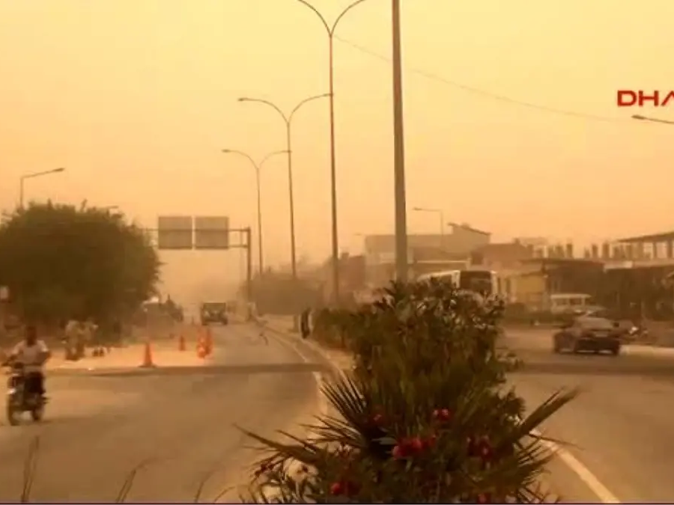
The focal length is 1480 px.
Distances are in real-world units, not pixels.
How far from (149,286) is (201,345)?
2456 centimetres

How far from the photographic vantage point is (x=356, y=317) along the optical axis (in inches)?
781

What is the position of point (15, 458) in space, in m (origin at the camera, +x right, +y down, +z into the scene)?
(-3.10, 1.99, 14.36)

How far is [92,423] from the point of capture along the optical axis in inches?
867

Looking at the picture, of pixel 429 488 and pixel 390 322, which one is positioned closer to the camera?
pixel 429 488

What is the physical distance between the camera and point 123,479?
12.4 metres

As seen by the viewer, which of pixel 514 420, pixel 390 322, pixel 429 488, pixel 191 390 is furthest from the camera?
pixel 191 390

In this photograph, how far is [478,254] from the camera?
78.7 meters

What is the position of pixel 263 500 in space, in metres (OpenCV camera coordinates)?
(-0.44, 1.48, 8.88)

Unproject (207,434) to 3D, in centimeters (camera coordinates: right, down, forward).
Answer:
(-163, 229, 1867)

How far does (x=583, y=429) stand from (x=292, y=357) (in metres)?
28.2

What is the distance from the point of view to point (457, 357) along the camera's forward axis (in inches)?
493

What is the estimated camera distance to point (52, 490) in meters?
10.7

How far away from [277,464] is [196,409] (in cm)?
1432

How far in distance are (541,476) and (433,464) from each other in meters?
2.14

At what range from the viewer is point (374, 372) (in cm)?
1194

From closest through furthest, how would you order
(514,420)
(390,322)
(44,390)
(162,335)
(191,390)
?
(514,420)
(390,322)
(44,390)
(191,390)
(162,335)

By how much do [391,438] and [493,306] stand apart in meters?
8.20

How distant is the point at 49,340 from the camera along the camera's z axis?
173 ft

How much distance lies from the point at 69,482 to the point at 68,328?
124 ft

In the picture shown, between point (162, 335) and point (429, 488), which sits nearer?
point (429, 488)

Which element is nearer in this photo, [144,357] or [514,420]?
[514,420]

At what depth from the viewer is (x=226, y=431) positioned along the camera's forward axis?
1910cm
